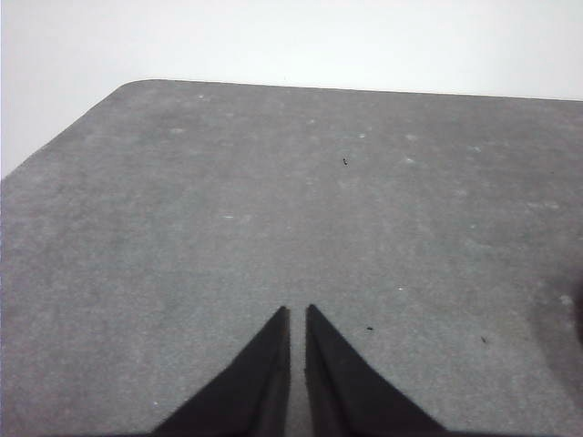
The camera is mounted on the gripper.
Of point (132, 257) and the desk located at (138, 86), the more remote from the camera is the desk located at (138, 86).
Of point (425, 50) and point (150, 147), the more remote from the camera is point (425, 50).
Of point (475, 134) and point (473, 200), the more remote from the camera is point (475, 134).
Of point (485, 291) and point (6, 52), the more remote from the camera is point (6, 52).
Measured point to point, point (6, 52) and point (425, 50) are 67.4 cm apart.
A string stretched from the desk located at (138, 86) to point (132, 257) would measure 44.1 cm.
